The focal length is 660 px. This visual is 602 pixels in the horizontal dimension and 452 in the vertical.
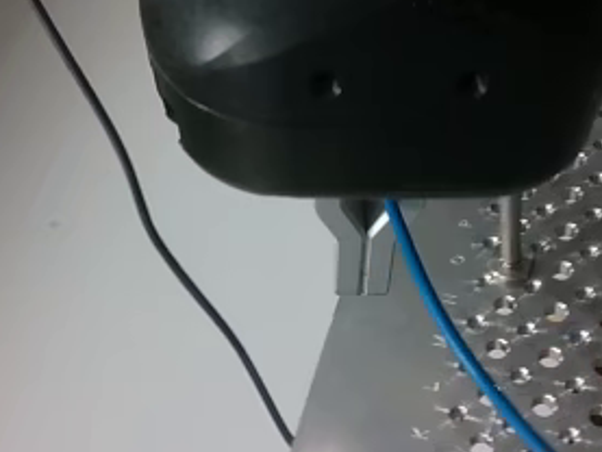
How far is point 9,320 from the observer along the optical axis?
1237 mm

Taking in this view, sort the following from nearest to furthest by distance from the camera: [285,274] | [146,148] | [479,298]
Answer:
1. [479,298]
2. [285,274]
3. [146,148]

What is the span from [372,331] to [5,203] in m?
1.328

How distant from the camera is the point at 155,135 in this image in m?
1.398

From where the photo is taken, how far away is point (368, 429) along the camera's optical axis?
26.0 centimetres

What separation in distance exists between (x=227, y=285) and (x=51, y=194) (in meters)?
0.526

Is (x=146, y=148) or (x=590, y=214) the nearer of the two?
(x=590, y=214)

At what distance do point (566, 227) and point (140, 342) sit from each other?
0.944 meters

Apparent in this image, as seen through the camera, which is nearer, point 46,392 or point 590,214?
point 590,214

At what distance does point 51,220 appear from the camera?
136.3 centimetres

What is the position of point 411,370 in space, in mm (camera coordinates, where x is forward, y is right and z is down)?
(269, 46, 59)

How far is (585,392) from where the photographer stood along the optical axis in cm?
24.5

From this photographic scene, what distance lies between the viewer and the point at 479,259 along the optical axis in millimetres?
290

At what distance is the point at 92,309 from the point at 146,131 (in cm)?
41.7

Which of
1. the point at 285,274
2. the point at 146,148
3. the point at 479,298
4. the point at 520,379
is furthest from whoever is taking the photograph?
the point at 146,148

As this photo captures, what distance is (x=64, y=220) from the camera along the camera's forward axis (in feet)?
4.436

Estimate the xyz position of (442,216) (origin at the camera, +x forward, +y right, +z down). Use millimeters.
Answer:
(309, 66, -5)

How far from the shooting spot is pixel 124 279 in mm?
1217

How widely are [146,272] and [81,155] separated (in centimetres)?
39.3

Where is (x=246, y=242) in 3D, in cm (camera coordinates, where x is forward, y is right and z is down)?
(115.7, -9.5, 2.9)

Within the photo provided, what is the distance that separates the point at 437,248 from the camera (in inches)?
11.77

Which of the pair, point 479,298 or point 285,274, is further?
point 285,274

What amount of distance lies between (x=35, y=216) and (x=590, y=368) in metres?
1.314
